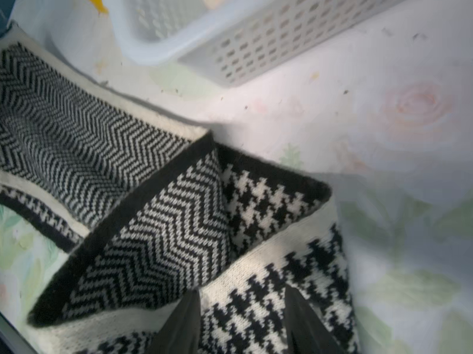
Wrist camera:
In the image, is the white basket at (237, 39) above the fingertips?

Yep

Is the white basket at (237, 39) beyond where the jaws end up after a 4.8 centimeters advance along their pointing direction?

Yep

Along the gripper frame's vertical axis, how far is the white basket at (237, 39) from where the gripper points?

Up: 10.9 centimeters

